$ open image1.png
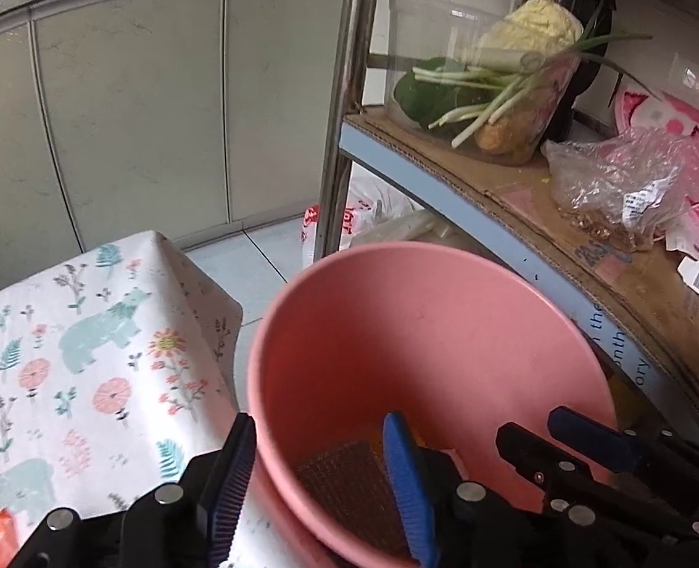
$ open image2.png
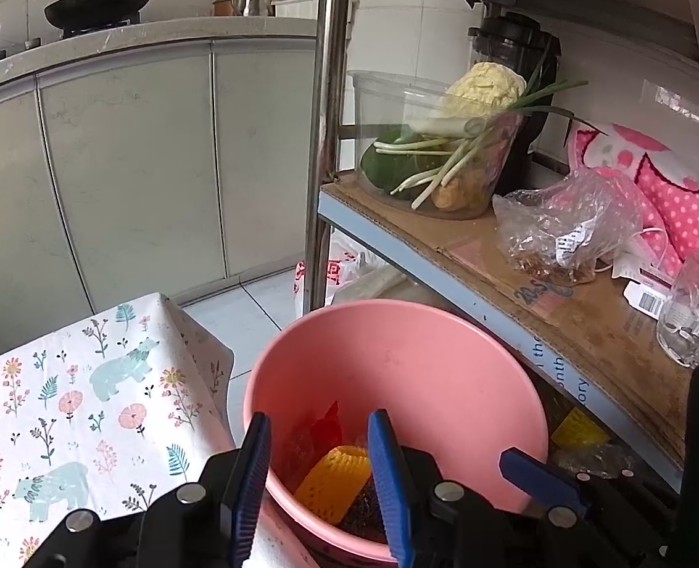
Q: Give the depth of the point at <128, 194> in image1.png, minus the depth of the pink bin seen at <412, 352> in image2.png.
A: 39.0 cm
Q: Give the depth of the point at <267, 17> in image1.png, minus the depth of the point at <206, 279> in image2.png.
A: -33.8 cm
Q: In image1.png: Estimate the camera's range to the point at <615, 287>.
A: 23.7 cm
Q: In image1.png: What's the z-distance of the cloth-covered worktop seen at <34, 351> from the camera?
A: 17.0 cm
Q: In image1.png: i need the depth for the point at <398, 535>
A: 28.9 cm
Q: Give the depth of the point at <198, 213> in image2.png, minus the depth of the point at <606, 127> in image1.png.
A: 44.0 cm
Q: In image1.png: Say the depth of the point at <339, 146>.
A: 45.4 cm
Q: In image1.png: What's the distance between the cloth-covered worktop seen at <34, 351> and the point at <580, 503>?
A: 28.3 cm
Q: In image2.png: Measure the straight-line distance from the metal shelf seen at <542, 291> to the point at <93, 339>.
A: 41.0 cm
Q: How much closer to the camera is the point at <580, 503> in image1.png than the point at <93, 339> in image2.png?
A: 17.4 cm
